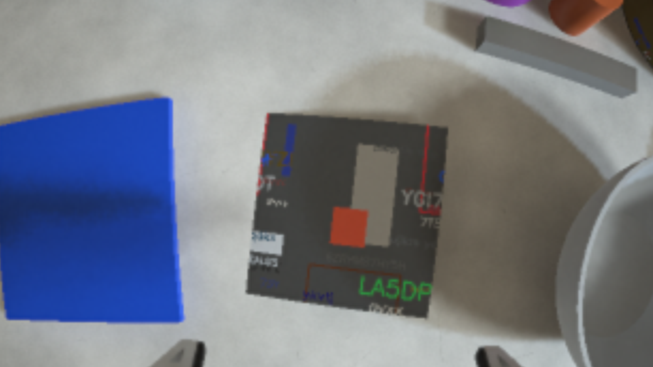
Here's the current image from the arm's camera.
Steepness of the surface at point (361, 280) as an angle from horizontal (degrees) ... 10 degrees
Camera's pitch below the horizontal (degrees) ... 85 degrees
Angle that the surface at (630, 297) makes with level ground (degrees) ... 0 degrees
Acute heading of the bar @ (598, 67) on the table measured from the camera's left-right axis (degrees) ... 11 degrees
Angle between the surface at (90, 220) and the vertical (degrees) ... 90 degrees
